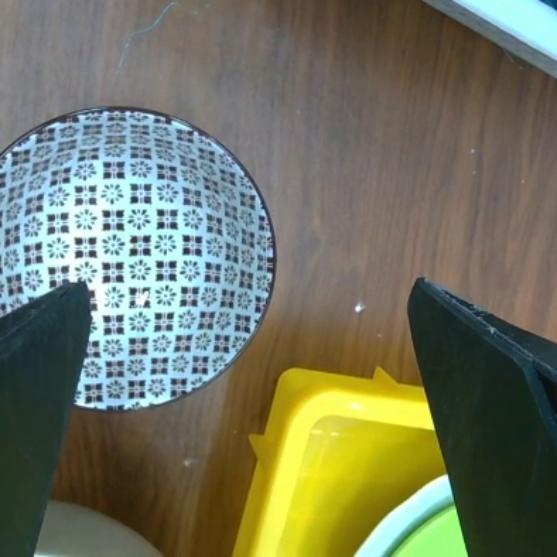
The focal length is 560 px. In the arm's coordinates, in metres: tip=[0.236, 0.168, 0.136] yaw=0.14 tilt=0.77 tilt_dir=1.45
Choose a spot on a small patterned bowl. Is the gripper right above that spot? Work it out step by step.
Small patterned bowl: pixel (126, 202)
Spot straight below the gripper: (191, 232)
Gap right in the image ~ -0.028 m
Gap up in the image ~ 0.014 m
Image right, in the arm's axes = (cos(yaw), sin(yaw)) = (cos(0.14), sin(0.14)) = (0.990, 0.140)
Image up, in the arm's axes = (-sin(yaw), cos(yaw)) = (-0.140, 0.990)
Move = gap right * image right + gap up * image up = -0.028 * (0.990, 0.140) + 0.014 * (-0.140, 0.990) = (-0.030, 0.010) m
New position = tip + move = (0.236, 0.168) + (-0.030, 0.010) = (0.206, 0.178) m
Distance to move = sqrt((-0.030)**2 + 0.010**2) = 0.032 m
Lined up (within 0.02 m)? 0.032 >= 0.02, so no
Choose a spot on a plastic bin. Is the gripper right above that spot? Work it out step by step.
Plastic bin: pixel (347, 447)
Spot straight below the gripper: (191, 232)
Gap right in the image ~ 0.087 m
Gap up in the image ~ -0.124 m
Image right, in the arm's axes = (cos(yaw), sin(yaw)) = (cos(0.14), sin(0.14)) = (0.990, 0.140)
Image up, in the arm's axes = (-sin(yaw), cos(yaw)) = (-0.140, 0.990)
Move = gap right * image right + gap up * image up = 0.087 * (0.990, 0.140) + (-0.124) * (-0.140, 0.990) = (0.103, -0.111) m
New position = tip + move = (0.236, 0.168) + (0.103, -0.111) = (0.339, 0.057) m
Distance to move = sqrt(0.103**2 + (-0.111)**2) = 0.151 m
Lined up (within 0.02 m)? 0.151 >= 0.02, so no
